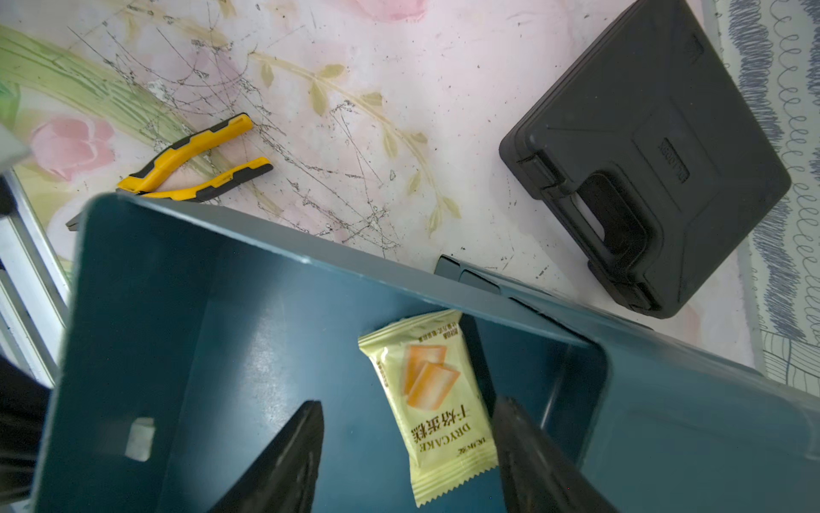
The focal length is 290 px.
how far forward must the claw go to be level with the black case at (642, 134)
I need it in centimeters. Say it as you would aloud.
twenty-one centimetres
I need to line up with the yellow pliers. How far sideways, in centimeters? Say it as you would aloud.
left twenty-three centimetres
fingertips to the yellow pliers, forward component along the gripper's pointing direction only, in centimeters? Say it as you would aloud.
eighteen centimetres
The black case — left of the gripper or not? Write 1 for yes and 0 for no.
0
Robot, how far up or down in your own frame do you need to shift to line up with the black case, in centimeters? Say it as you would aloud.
up six centimetres
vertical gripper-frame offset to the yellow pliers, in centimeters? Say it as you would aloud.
up three centimetres
